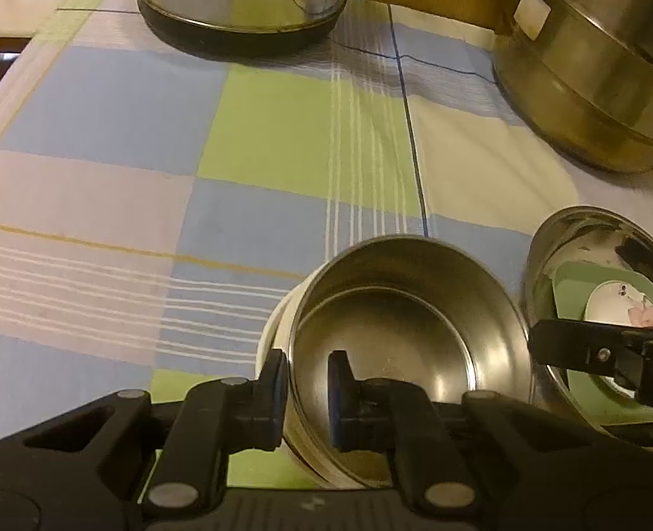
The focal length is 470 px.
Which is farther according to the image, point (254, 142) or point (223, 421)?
point (254, 142)

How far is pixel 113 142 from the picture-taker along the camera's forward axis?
337 millimetres

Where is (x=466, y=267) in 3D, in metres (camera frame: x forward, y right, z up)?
(0.201, 0.061, -0.001)

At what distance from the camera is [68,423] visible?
77 mm

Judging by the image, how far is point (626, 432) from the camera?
0.27 metres

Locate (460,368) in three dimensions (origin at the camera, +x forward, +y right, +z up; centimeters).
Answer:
(21.0, 6.2, -4.8)

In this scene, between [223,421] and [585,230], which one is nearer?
[223,421]

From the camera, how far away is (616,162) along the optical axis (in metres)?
0.42

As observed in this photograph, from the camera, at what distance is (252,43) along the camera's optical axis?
402mm

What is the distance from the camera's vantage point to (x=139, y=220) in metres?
0.31

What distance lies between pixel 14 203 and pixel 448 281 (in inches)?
11.71

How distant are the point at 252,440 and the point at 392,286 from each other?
0.422ft

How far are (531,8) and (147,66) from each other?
377 mm

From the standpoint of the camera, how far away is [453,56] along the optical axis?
50.9 centimetres

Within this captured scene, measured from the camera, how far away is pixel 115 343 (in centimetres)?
26.0

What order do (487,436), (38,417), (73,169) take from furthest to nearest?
(73,169), (38,417), (487,436)

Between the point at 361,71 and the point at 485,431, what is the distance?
17.11 inches

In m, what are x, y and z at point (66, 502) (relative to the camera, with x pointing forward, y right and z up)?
(0.054, -0.037, -0.034)

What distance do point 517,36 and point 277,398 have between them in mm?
463

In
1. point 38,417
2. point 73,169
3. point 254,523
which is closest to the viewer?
point 254,523

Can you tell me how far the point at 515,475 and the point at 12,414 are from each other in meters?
0.27

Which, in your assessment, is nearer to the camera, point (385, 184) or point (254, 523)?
point (254, 523)

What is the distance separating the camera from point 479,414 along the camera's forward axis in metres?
0.09
